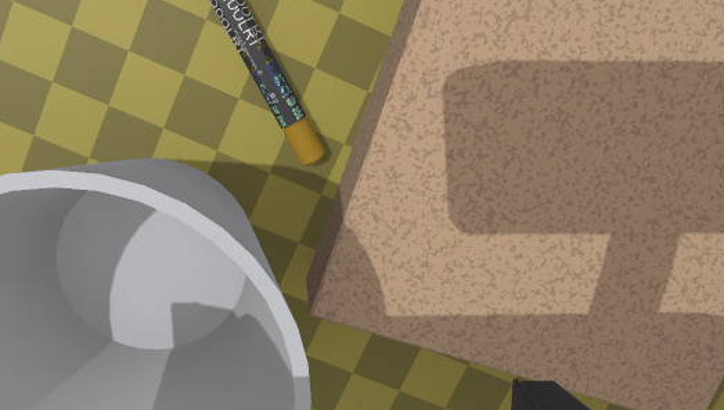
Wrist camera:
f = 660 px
How far apart, point to point, are the cup at (86,345) and the box at (612,114)?
=> 15.7 centimeters
Estimate depth: the pencil at (230,6).
=> 17.2 centimeters
Compute the norm of the vector from pixel (514,301) to the pencil at (230,6).
=> 10.9 centimeters
Depth to the box at (612,114), please.
=> 17.0 centimeters
